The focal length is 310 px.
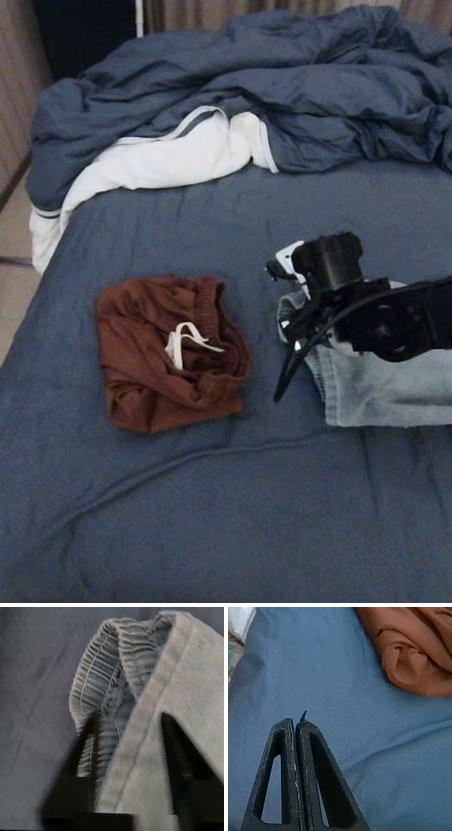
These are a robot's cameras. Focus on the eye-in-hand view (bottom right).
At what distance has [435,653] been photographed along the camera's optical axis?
454mm

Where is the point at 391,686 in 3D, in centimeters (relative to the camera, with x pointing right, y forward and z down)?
(6.3, 44.3, -4.3)

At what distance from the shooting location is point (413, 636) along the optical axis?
45.4cm

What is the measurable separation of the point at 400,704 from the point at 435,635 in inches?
4.22

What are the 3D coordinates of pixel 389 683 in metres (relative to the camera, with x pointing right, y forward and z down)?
(0.062, 0.445, -0.047)

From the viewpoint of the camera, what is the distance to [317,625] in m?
0.457

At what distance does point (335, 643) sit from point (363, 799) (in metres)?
0.214

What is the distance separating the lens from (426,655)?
0.460 m

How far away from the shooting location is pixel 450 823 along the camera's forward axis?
0.389m

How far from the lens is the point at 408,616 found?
18.15 inches

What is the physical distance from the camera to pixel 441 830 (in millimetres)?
386

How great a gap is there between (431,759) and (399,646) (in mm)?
156

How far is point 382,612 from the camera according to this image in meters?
0.468

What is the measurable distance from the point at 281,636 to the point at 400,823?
288 mm

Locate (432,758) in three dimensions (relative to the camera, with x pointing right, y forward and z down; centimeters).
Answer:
(10.7, 40.8, 4.9)

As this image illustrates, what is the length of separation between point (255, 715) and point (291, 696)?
0.172 feet

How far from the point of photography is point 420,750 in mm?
408

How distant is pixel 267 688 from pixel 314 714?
7.1cm
